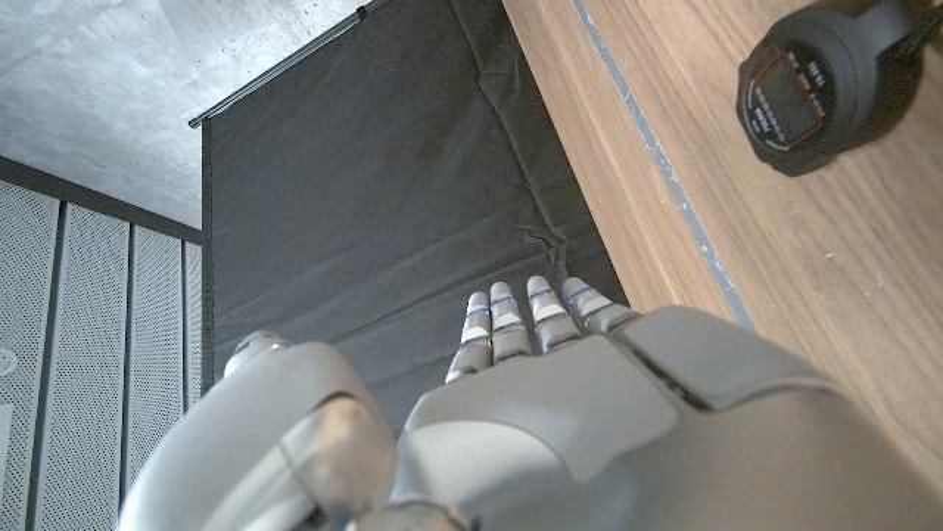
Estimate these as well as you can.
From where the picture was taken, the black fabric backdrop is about 0.703 m away.
